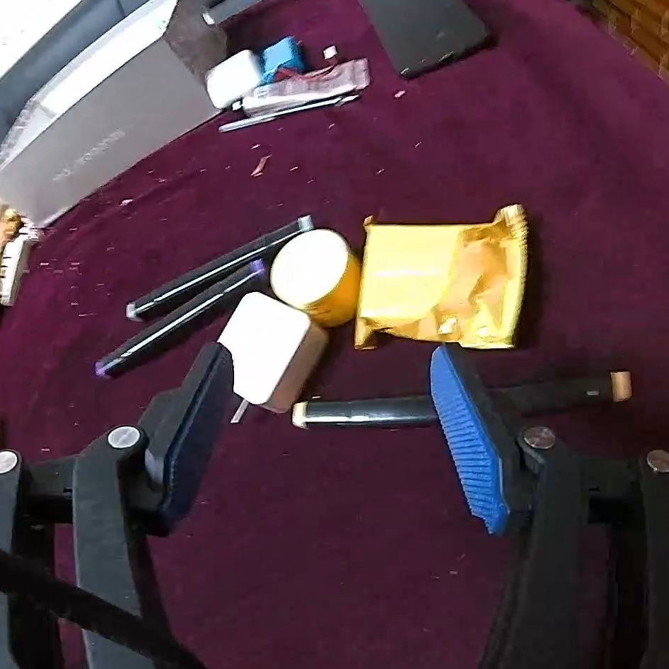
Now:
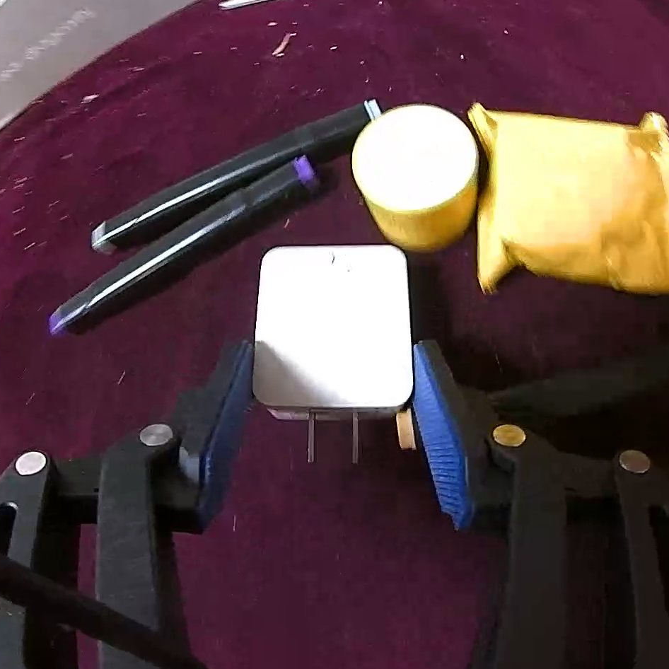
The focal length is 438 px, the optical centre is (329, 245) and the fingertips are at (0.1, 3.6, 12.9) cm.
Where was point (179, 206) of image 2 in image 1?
[183, 291]
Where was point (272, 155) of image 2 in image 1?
[241, 256]
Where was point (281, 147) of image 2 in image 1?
[248, 251]
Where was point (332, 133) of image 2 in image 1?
[279, 241]
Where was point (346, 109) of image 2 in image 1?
[290, 222]
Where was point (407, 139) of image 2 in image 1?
[303, 254]
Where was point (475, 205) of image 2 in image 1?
[356, 292]
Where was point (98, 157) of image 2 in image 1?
[132, 250]
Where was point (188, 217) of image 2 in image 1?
[189, 298]
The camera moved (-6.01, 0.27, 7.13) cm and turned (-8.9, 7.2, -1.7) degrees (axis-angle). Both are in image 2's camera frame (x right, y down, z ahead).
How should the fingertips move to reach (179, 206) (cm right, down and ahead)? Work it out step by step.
Match in image 1: (183, 291)
Lens distortion: small
Without the rotation = (183, 291) rotated by (8.9, -7.2, 1.7) degrees = (119, 218)
Shift in x = 119 - 179 = -60 px
Pixels from centre = 119 - 329 = -210 px
Depth = (focal length · move right - pixels from centre · move ahead) / shift = (438 · (-6.01) - (-210) · 7.13) / (-60) = (-2632.38 - (-1497.3)) / (-60) = -1135.08 / (-60) = 18.9 cm
Right of the camera ≈ -6.8 cm
Down from the camera ≈ -1.8 cm
From the fingertips = (right, down, depth) - fingertips = (-6.8, -1.8, 18.9) - (0.1, 3.6, 12.9) = (-6.9, -5.4, 6.0) cm
Between the fingers? no
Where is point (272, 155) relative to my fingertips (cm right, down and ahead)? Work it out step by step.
Match in image 1: (241, 256)
Lens distortion: small
Without the rotation = (241, 256) rotated by (8.9, -7.2, 1.7) degrees = (182, 183)
Shift in x = 182 - 272 = -90 px
Pixels from centre = 182 - 329 = -147 px
Depth = (focal length · move right - pixels from centre · move ahead) / shift = (438 · (-6.01) - (-147) · 7.13) / (-90) = (-2632.38 - (-1048.11)) / (-90) = -1584.27 / (-90) = 17.6 cm
Right of the camera = (x - centre x) · depth / focal length = (272 - 329) · 17.6 / 438 = -2.3 cm
Down from the camera = (y - centre y) · depth / focal length = (155 - 245) · 17.6 / 438 = -3.6 cm
From the fingertips = (right, down, depth) - fingertips = (-2.3, -3.6, 17.6) - (0.1, 3.6, 12.9) = (-2.4, -7.2, 4.7) cm
Between the fingers? no
